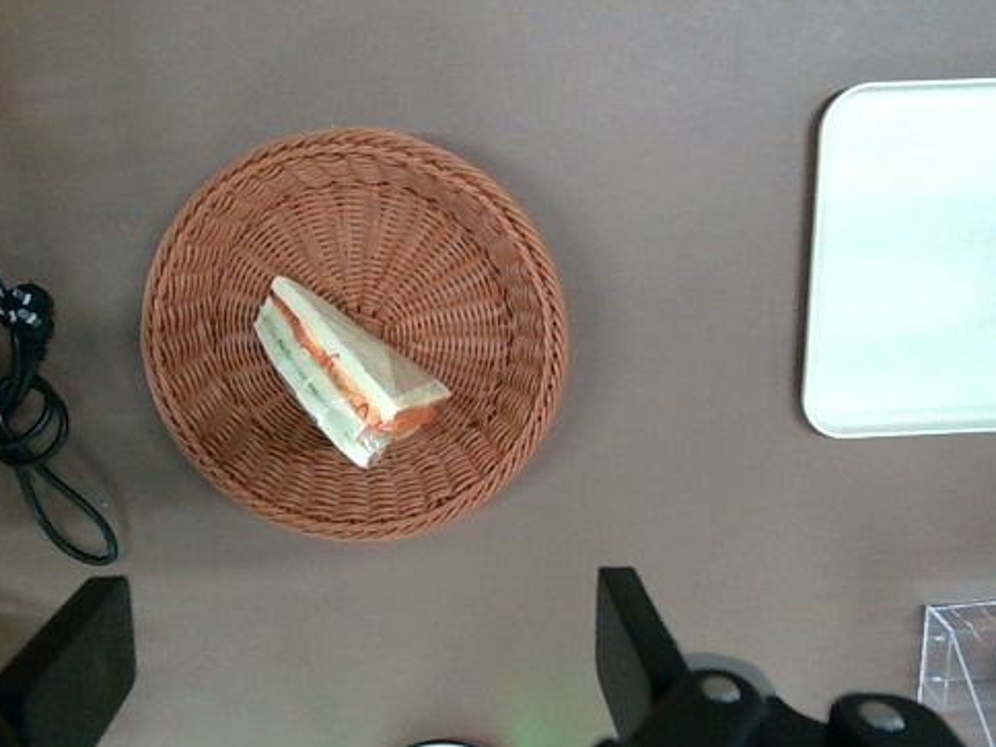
Q1. If the robot must push one through a tight opening, which is the safer choice, the plastic-wrapped sandwich or the round reddish-brown basket seen at (x=373, y=217)?
A1. the plastic-wrapped sandwich

Q2. Would placing the plastic-wrapped sandwich require less free space than placing the round reddish-brown basket seen at (x=373, y=217)?
A2. yes

